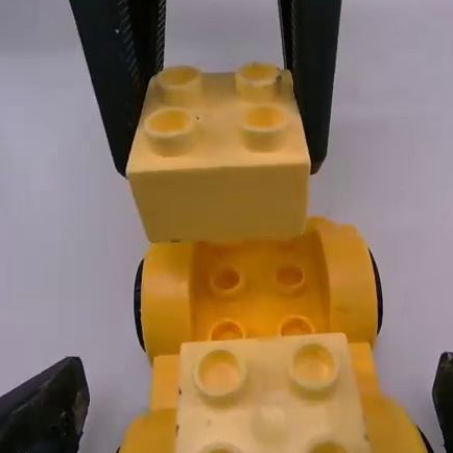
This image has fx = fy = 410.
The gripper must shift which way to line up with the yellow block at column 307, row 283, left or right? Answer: right
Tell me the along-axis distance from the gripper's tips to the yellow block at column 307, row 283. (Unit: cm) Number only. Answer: 1.6
